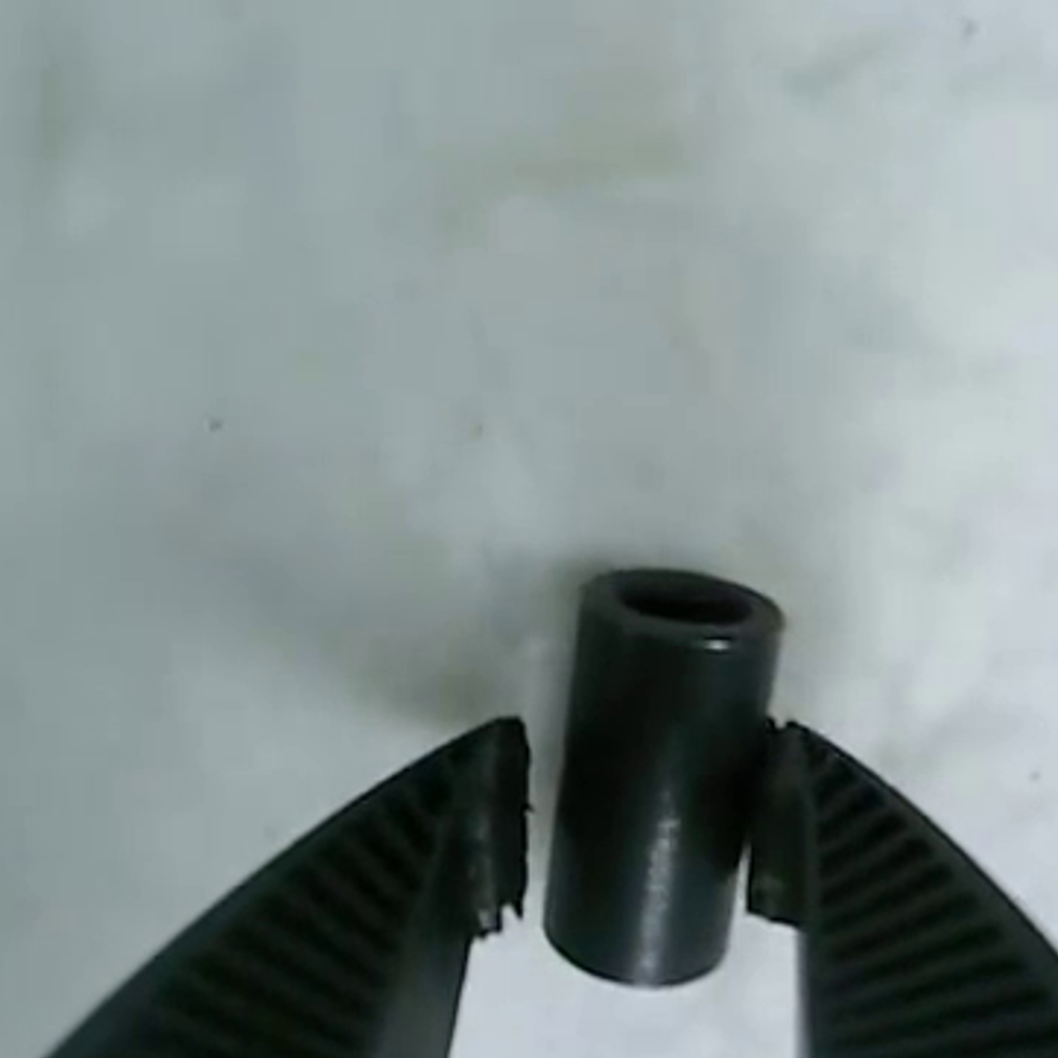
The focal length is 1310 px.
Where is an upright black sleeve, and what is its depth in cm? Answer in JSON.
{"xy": [656, 773], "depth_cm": 11.8}
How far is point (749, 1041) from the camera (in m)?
0.15
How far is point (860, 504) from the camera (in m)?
0.13
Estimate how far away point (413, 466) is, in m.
0.13
